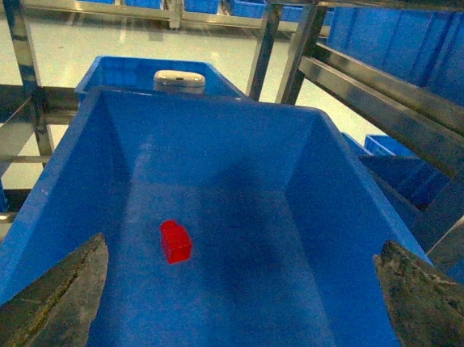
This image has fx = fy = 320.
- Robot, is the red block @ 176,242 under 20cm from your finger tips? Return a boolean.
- False
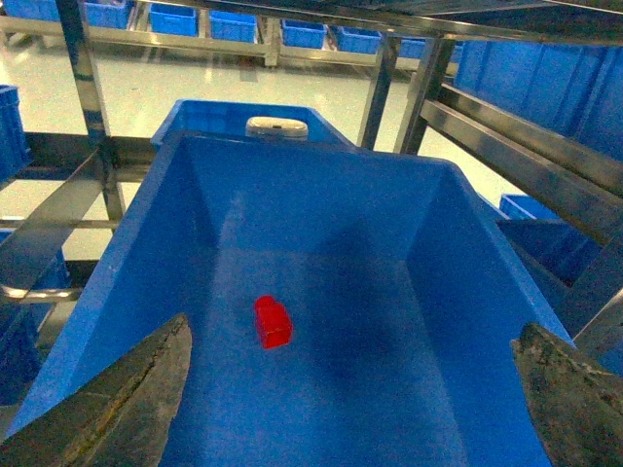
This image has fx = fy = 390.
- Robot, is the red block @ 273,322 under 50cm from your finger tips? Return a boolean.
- True
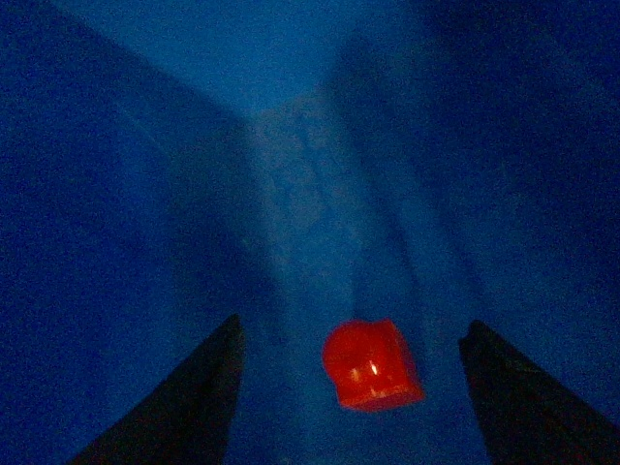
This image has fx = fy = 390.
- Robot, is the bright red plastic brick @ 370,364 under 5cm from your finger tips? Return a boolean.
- False
